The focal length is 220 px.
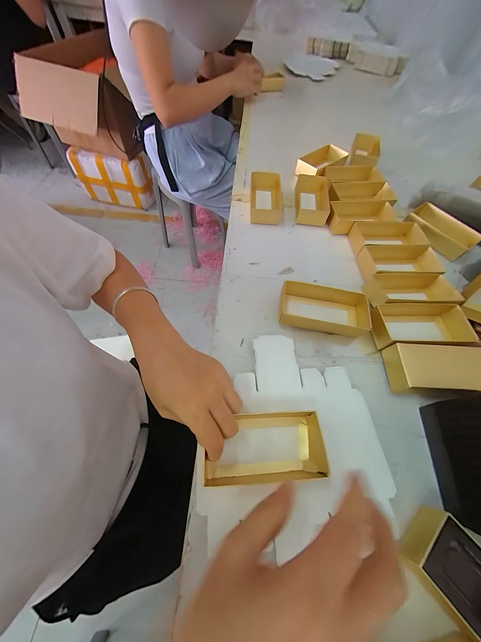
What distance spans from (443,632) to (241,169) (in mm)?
723

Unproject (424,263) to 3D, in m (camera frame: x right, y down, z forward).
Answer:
(0.329, -0.102, 0.389)

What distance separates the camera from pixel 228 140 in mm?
849

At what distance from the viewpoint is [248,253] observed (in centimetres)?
37.6

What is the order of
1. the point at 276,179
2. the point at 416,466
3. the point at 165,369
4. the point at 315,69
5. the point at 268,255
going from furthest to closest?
1. the point at 315,69
2. the point at 276,179
3. the point at 268,255
4. the point at 416,466
5. the point at 165,369

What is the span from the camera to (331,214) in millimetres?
397

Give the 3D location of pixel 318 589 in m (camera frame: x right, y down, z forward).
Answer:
(0.034, 0.115, 0.093)

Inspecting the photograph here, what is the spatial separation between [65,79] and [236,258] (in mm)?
1459

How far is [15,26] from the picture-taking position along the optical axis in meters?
1.067

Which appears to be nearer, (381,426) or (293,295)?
(381,426)

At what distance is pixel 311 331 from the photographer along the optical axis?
0.312m

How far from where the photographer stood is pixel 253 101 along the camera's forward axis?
0.695 m

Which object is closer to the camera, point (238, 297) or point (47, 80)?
point (238, 297)

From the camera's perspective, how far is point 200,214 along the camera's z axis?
1445 millimetres

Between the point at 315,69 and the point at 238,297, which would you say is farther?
the point at 315,69

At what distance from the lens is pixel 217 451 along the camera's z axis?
0.629 ft

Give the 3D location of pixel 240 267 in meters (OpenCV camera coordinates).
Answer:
(0.001, -0.089, 0.363)

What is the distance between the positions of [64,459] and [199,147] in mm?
976

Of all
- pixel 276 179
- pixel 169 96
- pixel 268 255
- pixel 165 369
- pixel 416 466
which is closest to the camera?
pixel 165 369

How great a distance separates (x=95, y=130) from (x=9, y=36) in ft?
1.991

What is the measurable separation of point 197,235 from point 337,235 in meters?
1.135

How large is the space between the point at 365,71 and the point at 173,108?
32.86 inches

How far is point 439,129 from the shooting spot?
0.558m
